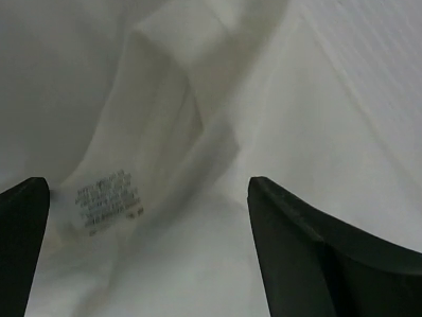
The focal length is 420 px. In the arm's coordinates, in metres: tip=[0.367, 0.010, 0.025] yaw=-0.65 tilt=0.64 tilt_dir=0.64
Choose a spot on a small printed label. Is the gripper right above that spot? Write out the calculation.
Small printed label: at (102, 199)
Going straight down, the gripper lands at: (139, 168)
Gap right in the image ≈ -0.015 m
Gap up in the image ≈ -0.006 m
Image right, in the arm's axes = (cos(yaw), sin(yaw)) = (cos(-0.65), sin(-0.65)) = (0.796, -0.605)
Image up, in the arm's axes = (-sin(yaw), cos(yaw)) = (0.605, 0.796)
Move = gap right * image right + gap up * image up = -0.015 * (0.796, -0.605) + (-0.006) * (0.605, 0.796) = (-0.016, 0.004) m
Target = tip + move = (0.367, 0.010) + (-0.016, 0.004) = (0.351, 0.014) m
Distance to move = sqrt((-0.016)^2 + 0.004^2) = 0.016 m
Lined up (within 0.02 m)? 0.016 < 0.02, so yes
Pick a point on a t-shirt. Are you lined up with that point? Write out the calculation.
T-shirt: at (182, 81)
Going straight down, the gripper lands at: (139, 168)
Gap right in the image ≈ 0.020 m
Gap up in the image ≈ 0.033 m
Image right, in the arm's axes = (cos(yaw), sin(yaw)) = (cos(-0.65), sin(-0.65)) = (0.796, -0.605)
Image up, in the arm's axes = (-sin(yaw), cos(yaw)) = (0.605, 0.796)
Move = gap right * image right + gap up * image up = 0.020 * (0.796, -0.605) + 0.033 * (0.605, 0.796) = (0.036, 0.014) m
Target = tip + move = (0.367, 0.010) + (0.036, 0.014) = (0.403, 0.024) m
Distance to move = sqrt(0.036^2 + 0.014^2) = 0.039 m
Lined up (within 0.02 m)? 0.039 >= 0.02, so no
